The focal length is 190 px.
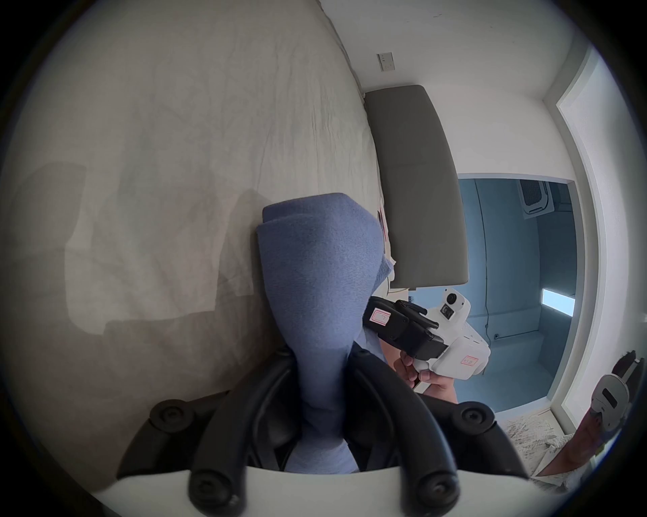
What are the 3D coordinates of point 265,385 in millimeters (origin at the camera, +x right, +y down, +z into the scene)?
(-23, 49, 62)

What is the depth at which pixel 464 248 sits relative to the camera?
0.91 meters

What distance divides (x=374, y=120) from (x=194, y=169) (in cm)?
144.0

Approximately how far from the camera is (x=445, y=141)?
90.6cm

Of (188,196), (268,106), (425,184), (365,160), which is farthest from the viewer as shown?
(425,184)

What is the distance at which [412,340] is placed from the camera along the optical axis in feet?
0.65

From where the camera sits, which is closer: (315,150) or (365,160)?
(315,150)

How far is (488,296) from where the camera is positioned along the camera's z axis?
384.8 cm

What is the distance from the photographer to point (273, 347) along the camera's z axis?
0.344 feet

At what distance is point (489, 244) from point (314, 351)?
5937 millimetres

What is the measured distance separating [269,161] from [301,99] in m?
0.12

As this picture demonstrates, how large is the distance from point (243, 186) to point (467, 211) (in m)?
5.83

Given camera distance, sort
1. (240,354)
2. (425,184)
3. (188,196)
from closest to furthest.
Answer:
(188,196) < (240,354) < (425,184)

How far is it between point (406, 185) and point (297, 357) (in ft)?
3.86

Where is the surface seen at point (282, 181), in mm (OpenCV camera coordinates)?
(-29, -54, 124)

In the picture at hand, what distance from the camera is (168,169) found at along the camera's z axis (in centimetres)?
5.1

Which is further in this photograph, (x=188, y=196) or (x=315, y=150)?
(x=315, y=150)

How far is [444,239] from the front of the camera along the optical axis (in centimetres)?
94.7

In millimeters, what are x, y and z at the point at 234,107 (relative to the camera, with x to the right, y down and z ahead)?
(-50, -86, 78)

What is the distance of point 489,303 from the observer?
12.540 feet

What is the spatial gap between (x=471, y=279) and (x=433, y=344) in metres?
5.46

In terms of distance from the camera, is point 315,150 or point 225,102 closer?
point 225,102

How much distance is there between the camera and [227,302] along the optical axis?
79mm
